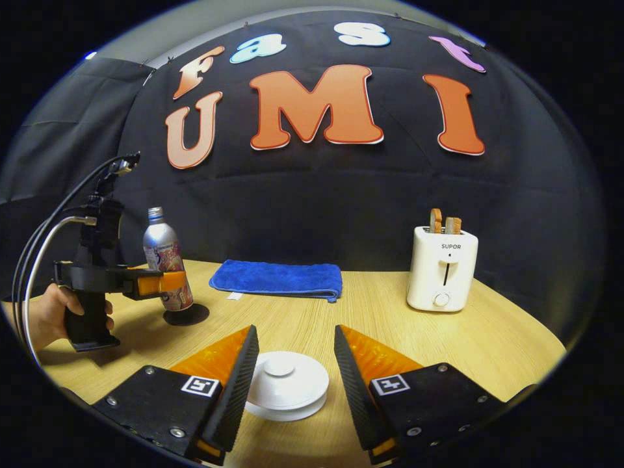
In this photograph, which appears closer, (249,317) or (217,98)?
(249,317)

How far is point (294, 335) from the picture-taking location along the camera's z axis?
0.29 metres

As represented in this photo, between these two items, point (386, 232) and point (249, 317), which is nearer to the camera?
point (249, 317)

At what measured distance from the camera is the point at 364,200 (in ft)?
1.68

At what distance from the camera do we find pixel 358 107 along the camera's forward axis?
443 millimetres

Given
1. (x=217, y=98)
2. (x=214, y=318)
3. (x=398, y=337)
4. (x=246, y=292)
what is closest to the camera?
(x=398, y=337)

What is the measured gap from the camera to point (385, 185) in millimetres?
490

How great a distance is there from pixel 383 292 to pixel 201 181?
2.073 ft

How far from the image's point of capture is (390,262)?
0.55 metres

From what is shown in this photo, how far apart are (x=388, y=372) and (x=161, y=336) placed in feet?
1.14

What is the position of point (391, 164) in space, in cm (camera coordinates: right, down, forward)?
(20.3, -19.6, 47.0)

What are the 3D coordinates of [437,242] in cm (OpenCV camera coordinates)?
(21.1, 1.5, 30.4)

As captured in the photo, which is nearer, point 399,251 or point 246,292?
point 246,292

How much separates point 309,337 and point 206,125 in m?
0.72

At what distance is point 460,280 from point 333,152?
435 millimetres

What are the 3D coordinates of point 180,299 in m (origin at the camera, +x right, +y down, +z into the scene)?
(-0.206, 0.118, 0.265)

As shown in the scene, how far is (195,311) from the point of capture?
0.34 m

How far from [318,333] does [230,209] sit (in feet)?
1.53

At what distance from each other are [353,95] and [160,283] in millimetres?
634

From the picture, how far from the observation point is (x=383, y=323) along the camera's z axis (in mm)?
309

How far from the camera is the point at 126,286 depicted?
163 mm

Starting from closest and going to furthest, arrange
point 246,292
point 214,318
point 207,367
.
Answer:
point 207,367
point 214,318
point 246,292

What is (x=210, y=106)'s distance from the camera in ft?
1.67
